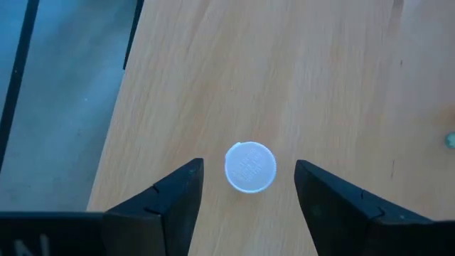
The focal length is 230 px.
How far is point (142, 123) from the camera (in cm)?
19.0
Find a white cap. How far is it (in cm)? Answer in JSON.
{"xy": [249, 167], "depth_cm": 12.0}
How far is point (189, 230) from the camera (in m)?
0.082
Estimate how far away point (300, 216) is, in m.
0.174
